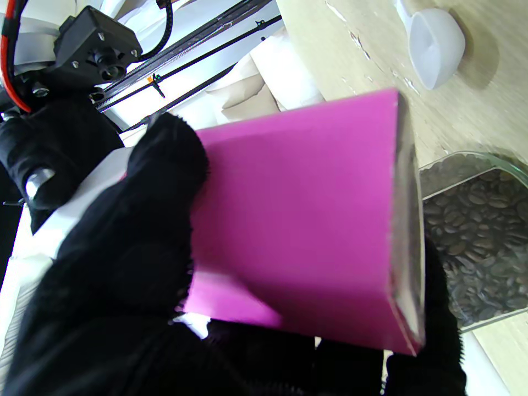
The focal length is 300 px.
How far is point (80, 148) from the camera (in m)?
0.199
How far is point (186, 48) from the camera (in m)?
2.622
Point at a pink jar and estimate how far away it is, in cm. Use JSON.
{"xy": [293, 220], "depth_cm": 8.1}
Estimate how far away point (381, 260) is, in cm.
6.8
